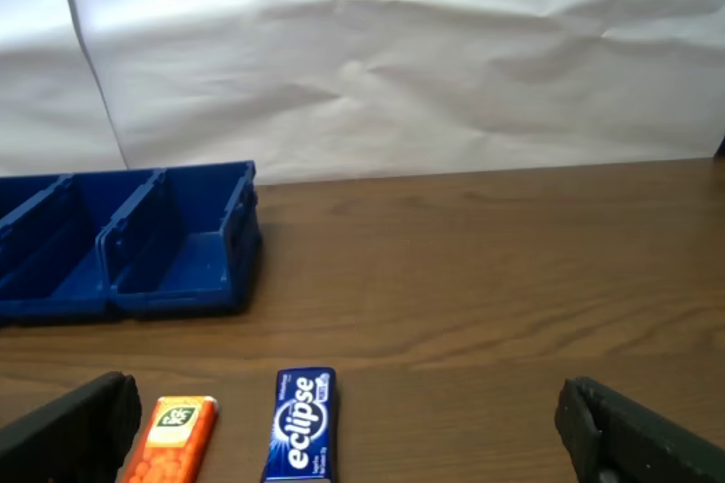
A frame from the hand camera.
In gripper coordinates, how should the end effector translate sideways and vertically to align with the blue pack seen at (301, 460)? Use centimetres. left: 2.9 centimetres, then down: 14.5 centimetres
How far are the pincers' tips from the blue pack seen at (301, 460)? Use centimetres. around 16.9 centimetres
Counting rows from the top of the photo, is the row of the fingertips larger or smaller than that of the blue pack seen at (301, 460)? smaller
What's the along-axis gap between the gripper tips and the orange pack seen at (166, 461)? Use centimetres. around 8.7 centimetres
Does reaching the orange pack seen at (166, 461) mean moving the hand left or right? left
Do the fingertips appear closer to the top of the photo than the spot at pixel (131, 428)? yes
